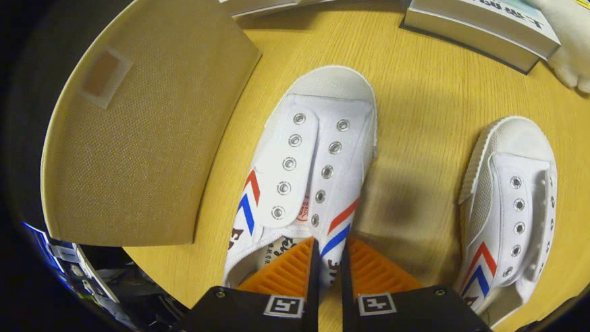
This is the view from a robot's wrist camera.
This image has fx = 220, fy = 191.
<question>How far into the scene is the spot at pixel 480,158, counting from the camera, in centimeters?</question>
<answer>About 11.2 centimeters</answer>
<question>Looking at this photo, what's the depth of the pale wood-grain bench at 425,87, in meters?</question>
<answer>About 0.166 meters</answer>
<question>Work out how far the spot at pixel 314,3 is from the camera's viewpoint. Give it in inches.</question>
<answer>About 8.1 inches</answer>
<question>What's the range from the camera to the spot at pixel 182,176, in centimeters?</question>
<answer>About 19.4 centimeters</answer>
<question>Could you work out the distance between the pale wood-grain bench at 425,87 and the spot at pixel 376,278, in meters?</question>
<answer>About 0.184 meters</answer>
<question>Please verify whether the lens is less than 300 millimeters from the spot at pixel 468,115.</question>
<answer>Yes</answer>
